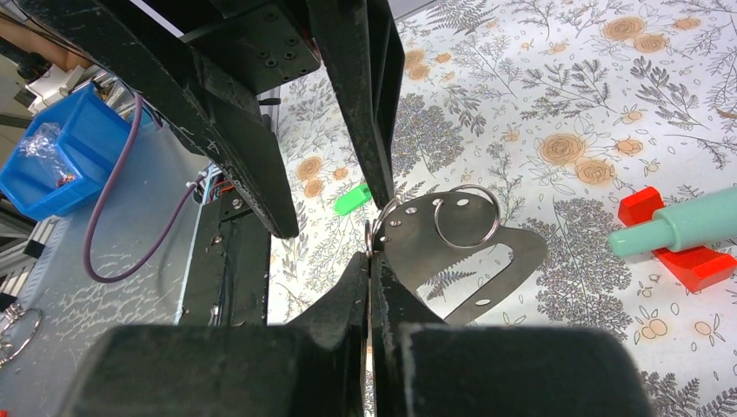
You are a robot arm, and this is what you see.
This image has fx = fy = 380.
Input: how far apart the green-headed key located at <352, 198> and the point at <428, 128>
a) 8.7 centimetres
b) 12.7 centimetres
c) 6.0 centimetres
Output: b
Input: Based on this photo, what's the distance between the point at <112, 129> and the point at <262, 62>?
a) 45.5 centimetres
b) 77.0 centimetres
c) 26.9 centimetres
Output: b
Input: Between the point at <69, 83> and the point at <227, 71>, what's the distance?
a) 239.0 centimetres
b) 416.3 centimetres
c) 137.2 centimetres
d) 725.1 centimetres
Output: c
